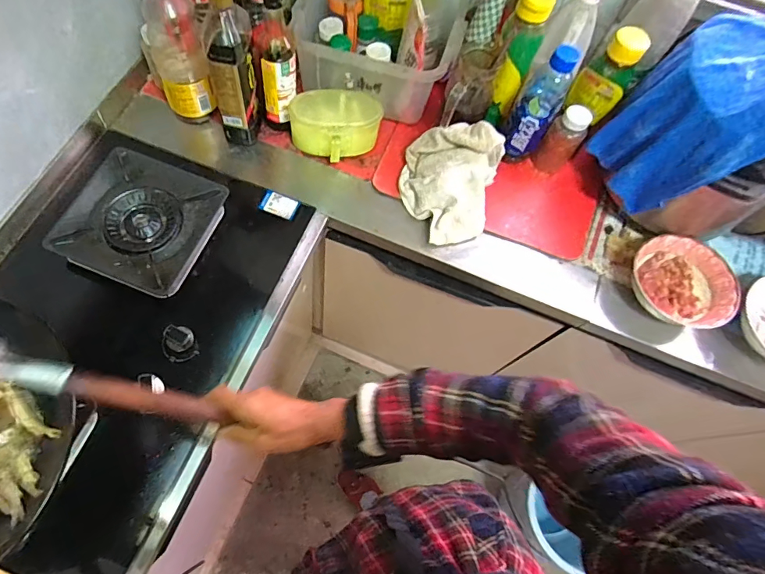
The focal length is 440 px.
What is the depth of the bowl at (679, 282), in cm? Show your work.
Opposite edges: (631, 282), (738, 282)
Physical span: about 18.6 cm
Span in the image = 738 - 631 = 107 px
Depth = focal length * physical span / span in the image = 440 * 18.6 / 107 = 76.5 cm
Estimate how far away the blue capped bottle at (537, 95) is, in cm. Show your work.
Opposite edges: (574, 46), (506, 159)
Physical span: about 22.9 cm
Span in the image = sqrt((574 - 506)^2 + (159 - 46)^2) = 132 px
Depth = focal length * physical span / span in the image = 440 * 22.9 / 132 = 76.3 cm
